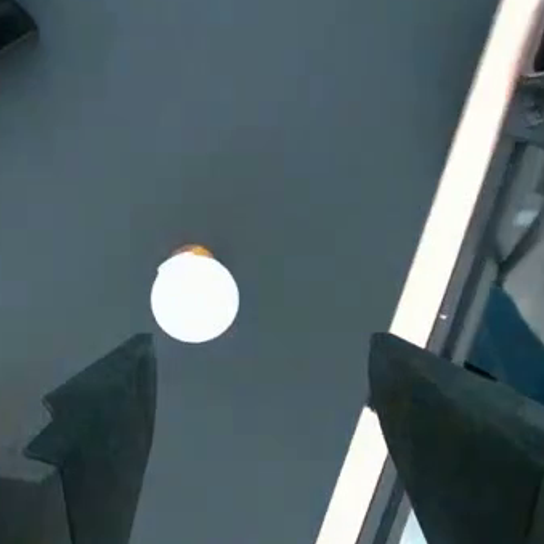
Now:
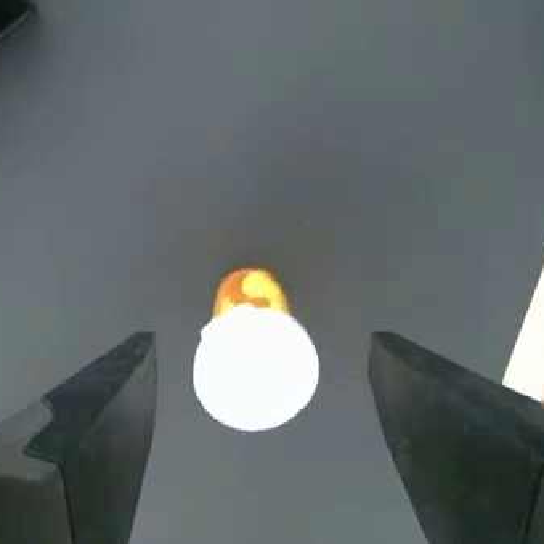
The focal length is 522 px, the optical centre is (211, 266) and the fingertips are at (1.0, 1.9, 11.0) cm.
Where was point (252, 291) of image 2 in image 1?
[193, 254]
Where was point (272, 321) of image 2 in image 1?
[206, 266]
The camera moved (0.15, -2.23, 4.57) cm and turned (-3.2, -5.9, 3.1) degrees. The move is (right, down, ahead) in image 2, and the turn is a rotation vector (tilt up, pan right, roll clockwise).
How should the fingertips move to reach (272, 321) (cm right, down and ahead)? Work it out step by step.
In image 1: (206, 266)
Lens distortion: small
With the camera's turn undone = (206, 266) rotated by (3.2, 5.9, -3.1) degrees = (259, 236)
Parallax in y = 236 − 321 = -85 px
Pixels from centre = 236 − 266 = -30 px
Depth = (focal length × move down − pixels from centre × move ahead) / parallax = (522 × (-2.23) − (-30) × 4.57) / (-85) = (-1164.06 − (-137.1)) / (-85) = -1026.96 / (-85) = 12.1 cm
Right of the camera = (x − centre x) × depth / focal length = (272 − 211) × 12.1 / 522 = 1.4 cm
Down from the camera = (y − centre y) × depth / focal length = (321 − 266) × 12.1 / 522 = 1.3 cm
Offset = (right, down, depth) − fingertips = (1.4, 1.3, 12.1) − (1.0, 1.9, 11.0) = (0.4, -0.6, 1.1) cm
Would closing now pinch that exact spot? maybe
